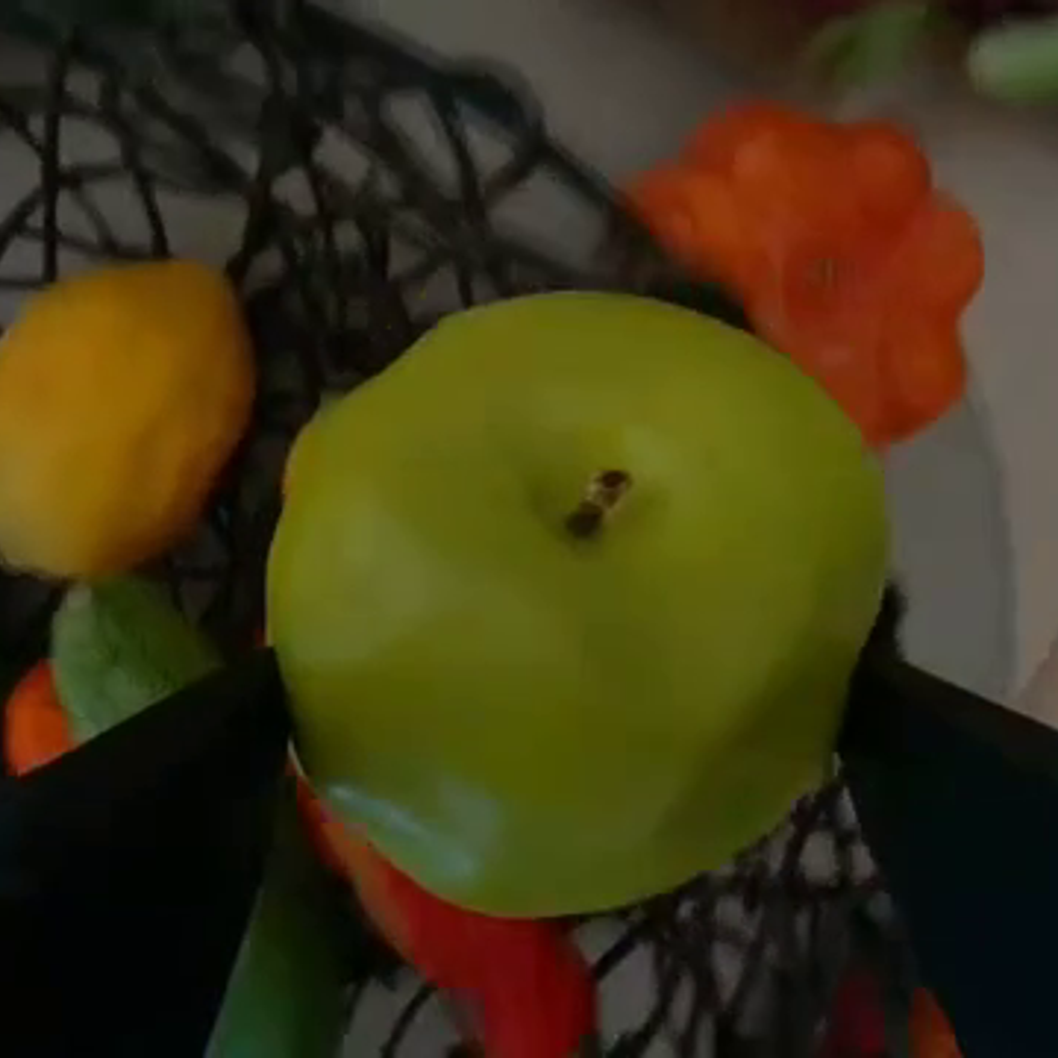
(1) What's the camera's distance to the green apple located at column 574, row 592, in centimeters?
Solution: 8.9 centimeters
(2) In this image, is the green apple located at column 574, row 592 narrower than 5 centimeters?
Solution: no
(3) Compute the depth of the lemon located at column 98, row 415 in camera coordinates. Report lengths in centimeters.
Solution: 20.0 centimeters
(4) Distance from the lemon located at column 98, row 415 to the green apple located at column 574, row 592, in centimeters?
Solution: 14.6 centimeters
